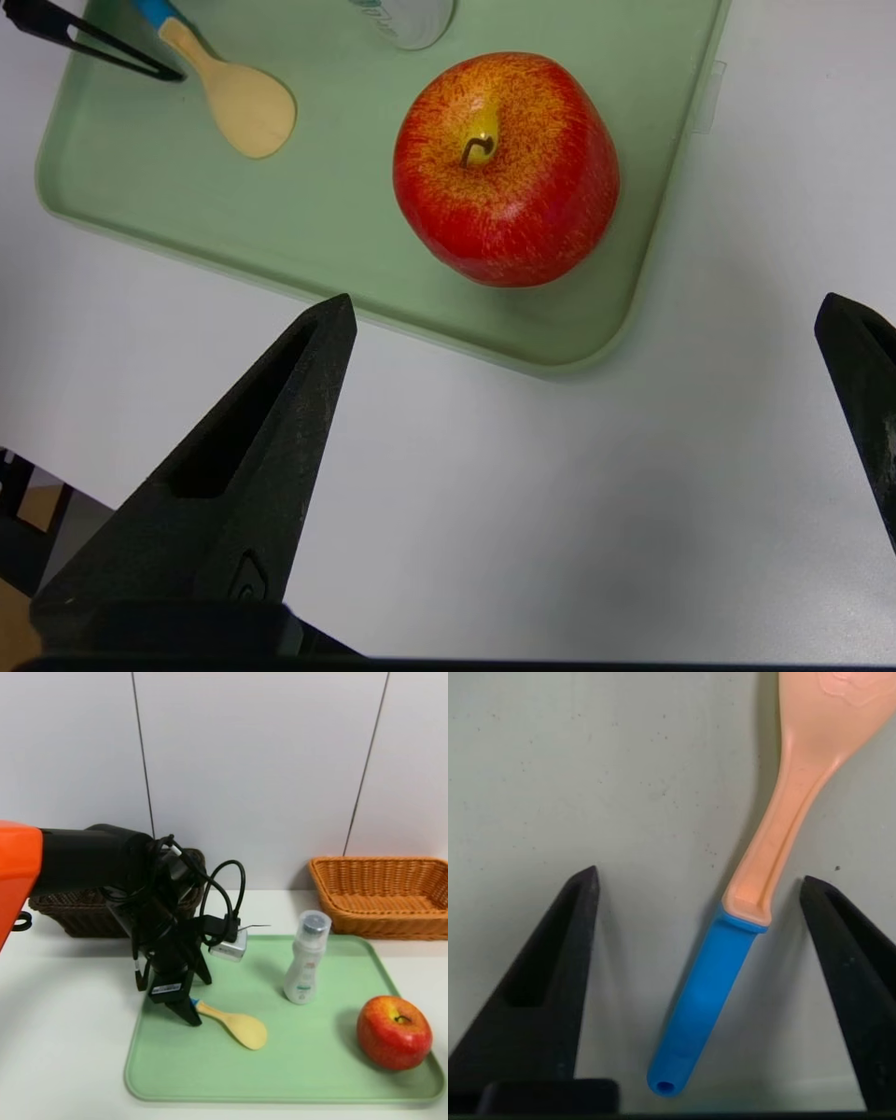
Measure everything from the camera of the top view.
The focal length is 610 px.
- How wide should I open the fingers to get around the apple at (505, 168)? No need to be exact.
- Maybe 70 mm.
